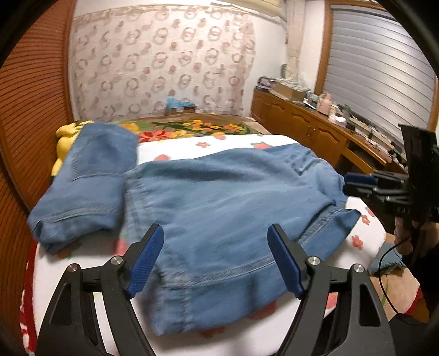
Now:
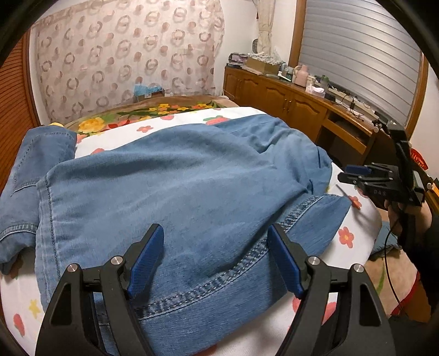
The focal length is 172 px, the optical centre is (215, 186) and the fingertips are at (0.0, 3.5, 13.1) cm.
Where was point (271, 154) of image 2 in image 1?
[306, 178]
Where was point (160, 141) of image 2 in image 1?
[229, 158]
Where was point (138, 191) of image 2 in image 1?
[218, 194]
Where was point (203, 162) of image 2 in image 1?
[262, 179]
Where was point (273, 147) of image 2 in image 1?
[306, 172]
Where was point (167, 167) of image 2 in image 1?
[239, 179]
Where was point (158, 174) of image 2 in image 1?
[235, 184]
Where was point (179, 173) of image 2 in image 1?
[247, 185]
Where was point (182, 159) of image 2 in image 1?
[249, 175]
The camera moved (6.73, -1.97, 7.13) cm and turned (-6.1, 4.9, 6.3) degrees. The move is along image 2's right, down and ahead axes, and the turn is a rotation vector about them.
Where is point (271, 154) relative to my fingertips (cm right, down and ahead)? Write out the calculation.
Match in image 1: (306, 178)
Lens distortion: too large to triangulate
Depth by eye ~ 25.5 cm
Right of the camera ~ 8.8 cm
Down from the camera ~ -4.9 cm
From the fingertips = (right, down, depth) - fingertips = (8.8, -4.9, 25.5) - (0.0, 3.5, 13.1) = (8.8, -8.4, 12.4) cm
Would the fingertips close on that exact spot? no
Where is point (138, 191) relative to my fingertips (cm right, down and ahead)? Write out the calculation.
Match in image 1: (218, 194)
Lens distortion: too large to triangulate
Depth by eye ~ 16.3 cm
Right of the camera ~ -7.9 cm
Down from the camera ~ 0.5 cm
From the fingertips = (right, down, depth) - fingertips = (-7.9, 0.5, 16.3) - (0.0, 3.5, 13.1) = (-7.9, -3.0, 3.2) cm
Would the fingertips close on that exact spot? no
